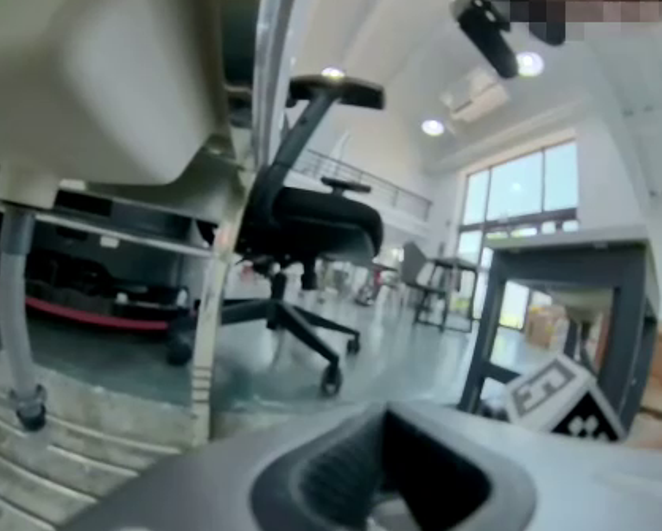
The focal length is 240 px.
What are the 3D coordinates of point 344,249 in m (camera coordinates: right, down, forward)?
(0.035, -0.043, 0.639)

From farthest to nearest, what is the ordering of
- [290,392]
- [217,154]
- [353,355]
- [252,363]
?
[353,355]
[252,363]
[290,392]
[217,154]

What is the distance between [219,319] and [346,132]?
6240 mm

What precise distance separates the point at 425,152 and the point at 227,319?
7079mm

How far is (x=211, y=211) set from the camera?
0.383 m

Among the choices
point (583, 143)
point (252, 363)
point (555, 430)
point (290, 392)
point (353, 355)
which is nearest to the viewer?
point (555, 430)

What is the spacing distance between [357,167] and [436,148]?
8.084ft

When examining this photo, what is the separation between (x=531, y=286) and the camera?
47.6 centimetres

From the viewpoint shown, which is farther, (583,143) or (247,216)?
(583,143)

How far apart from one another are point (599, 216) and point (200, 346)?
4687 mm

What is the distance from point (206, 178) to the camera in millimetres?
381

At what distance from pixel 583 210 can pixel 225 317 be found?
15.512ft

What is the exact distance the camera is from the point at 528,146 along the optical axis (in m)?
3.743

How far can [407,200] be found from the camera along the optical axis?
20.302 ft

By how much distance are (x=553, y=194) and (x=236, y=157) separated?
5.287 m

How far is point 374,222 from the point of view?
53.7cm

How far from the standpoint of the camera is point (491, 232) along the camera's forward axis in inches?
176.97

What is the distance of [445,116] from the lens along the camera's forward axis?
4.994 m

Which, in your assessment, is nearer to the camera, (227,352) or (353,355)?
(227,352)

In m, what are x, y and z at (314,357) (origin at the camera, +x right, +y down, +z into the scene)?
(-0.060, 0.295, 0.743)

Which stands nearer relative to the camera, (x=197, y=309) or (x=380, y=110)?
(x=380, y=110)

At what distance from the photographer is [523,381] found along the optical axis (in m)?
0.142

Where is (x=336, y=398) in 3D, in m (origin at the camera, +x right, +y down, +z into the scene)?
(0.004, 0.295, 0.487)
